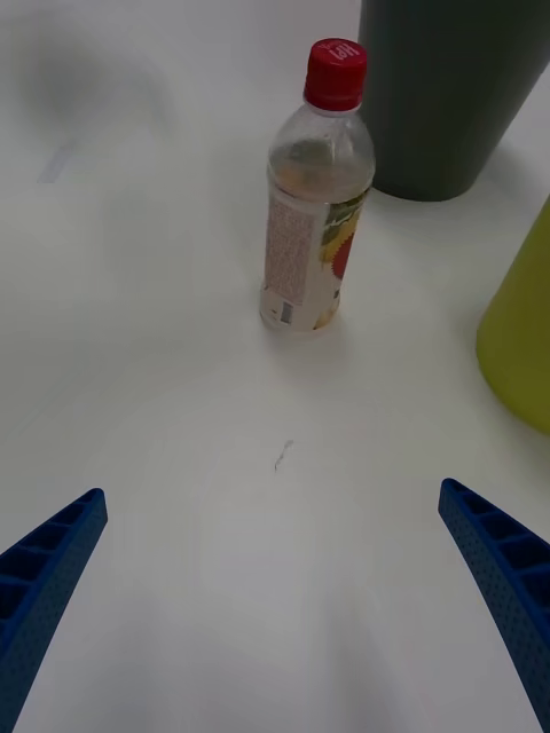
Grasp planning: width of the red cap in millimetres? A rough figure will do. 29 mm
